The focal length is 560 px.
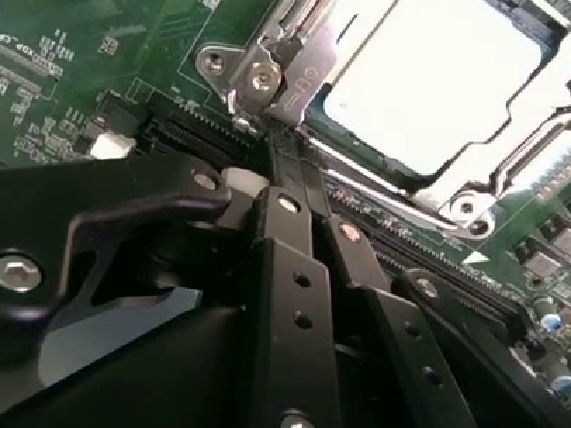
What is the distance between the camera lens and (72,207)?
8.2 centimetres

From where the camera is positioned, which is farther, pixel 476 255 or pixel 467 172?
pixel 476 255

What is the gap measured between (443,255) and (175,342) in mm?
123

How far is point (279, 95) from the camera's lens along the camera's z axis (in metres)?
0.145

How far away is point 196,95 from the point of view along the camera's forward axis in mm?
150

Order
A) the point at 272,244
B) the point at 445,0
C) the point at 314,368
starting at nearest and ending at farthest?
the point at 314,368
the point at 272,244
the point at 445,0

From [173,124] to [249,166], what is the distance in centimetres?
2.4

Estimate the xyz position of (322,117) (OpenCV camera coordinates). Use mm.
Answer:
(10, -26, 149)

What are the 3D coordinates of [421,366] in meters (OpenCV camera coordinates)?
(0.020, 0.023, 0.087)

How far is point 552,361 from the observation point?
20.7 centimetres

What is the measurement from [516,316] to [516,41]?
9.5 cm

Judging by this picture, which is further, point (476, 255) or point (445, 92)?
point (476, 255)

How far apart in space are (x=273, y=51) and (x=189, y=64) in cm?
2.4

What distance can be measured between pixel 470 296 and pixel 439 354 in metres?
0.101

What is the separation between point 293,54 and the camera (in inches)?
5.45

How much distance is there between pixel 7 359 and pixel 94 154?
0.081 meters

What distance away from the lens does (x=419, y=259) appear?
17.9cm

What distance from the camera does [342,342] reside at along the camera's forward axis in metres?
0.101

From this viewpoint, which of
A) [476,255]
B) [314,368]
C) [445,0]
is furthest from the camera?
[476,255]

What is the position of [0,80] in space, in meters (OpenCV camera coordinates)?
(-0.079, -0.037, 0.147)

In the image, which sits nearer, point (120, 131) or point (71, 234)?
point (71, 234)

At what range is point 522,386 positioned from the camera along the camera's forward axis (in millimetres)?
100

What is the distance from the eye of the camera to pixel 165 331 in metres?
0.079
